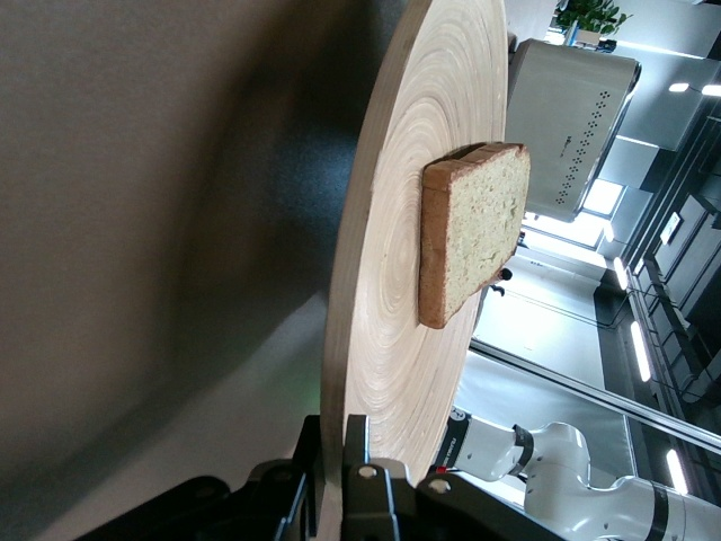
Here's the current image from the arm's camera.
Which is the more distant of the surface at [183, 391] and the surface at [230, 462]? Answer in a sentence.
I think the surface at [230, 462].
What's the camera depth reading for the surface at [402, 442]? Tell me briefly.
251 millimetres from the camera.
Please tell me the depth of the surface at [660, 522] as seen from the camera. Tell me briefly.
Around 757 millimetres.
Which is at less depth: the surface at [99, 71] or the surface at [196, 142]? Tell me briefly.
Looks like the surface at [99, 71].
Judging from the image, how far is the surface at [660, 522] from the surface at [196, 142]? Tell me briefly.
Just about 970 millimetres.
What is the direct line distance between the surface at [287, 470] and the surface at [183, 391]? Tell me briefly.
About 62 millimetres, straight-line.
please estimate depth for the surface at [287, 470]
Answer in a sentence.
I'd estimate 119 millimetres.
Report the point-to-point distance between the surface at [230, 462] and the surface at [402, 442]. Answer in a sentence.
I'd say 95 millimetres.
